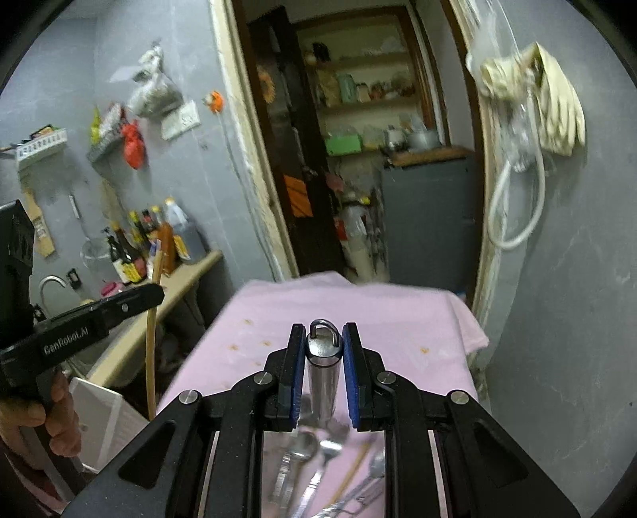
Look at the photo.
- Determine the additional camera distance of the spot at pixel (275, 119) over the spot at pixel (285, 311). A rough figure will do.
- 0.83 m
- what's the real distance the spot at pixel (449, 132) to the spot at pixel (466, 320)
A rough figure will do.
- 1.49 m
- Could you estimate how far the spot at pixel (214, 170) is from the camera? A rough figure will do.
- 0.70 m
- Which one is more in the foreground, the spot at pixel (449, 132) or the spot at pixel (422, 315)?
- The spot at pixel (422, 315)
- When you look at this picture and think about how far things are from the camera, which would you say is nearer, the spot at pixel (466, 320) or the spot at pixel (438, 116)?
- The spot at pixel (466, 320)
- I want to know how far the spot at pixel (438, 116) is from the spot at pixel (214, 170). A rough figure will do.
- 1.54 m
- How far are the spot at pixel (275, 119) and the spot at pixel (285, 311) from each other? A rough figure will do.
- 1.34 m
